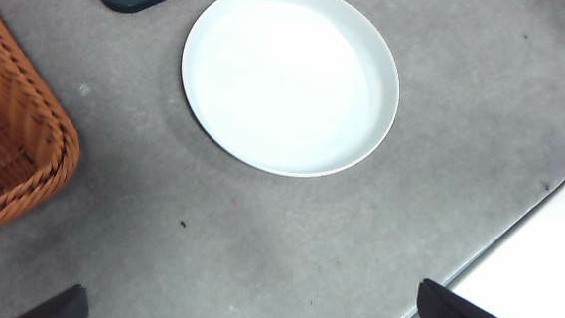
Q1. Could you estimate how far the plate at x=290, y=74 is from the fingertips of the gripper, in m? Format: JSON
A1. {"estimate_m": 0.306}

Q2. Is the fingertip distance to the wicker basket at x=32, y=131 shorter than 0.16 m? Format: JSON
A2. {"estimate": false}

